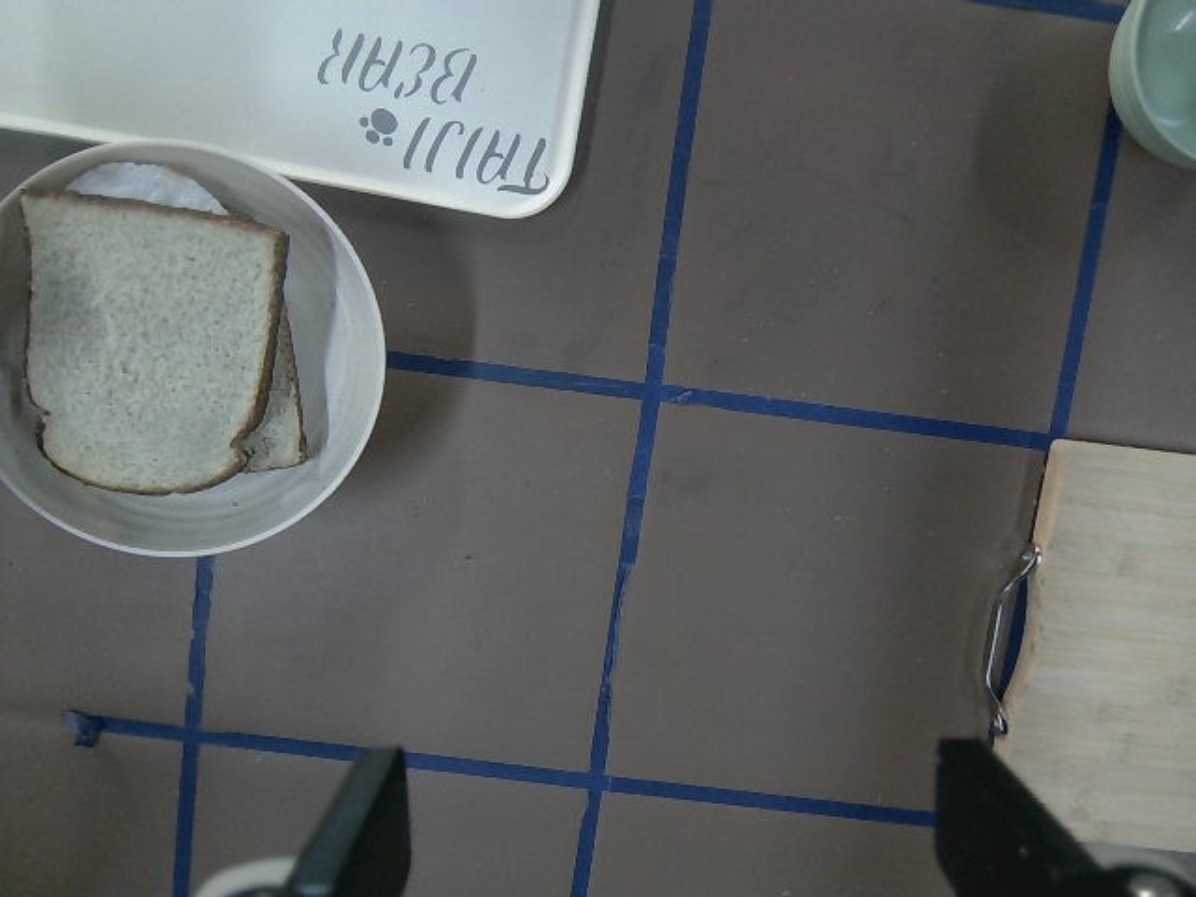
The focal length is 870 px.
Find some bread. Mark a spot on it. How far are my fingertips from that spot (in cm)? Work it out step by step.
Where the fingertips would meet: at (665, 761), depth ≈ 16.0 cm
Bread: at (156, 299), depth ≈ 40.2 cm
Ahead = object depth - fingertip depth = 40.2 - 16.0 = 24.2 cm
Right of the fingertips ≈ -21.8 cm
Down from the fingertips ≈ -12.6 cm
Straight-line distance = sqrt(ahead^2 + right^2 + down^2) = sqrt(24.2^2 + (-21.8)^2 + (-12.6)^2) = 34.9 cm
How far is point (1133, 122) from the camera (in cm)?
45.1
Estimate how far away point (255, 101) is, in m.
0.471
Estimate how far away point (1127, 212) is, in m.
0.484
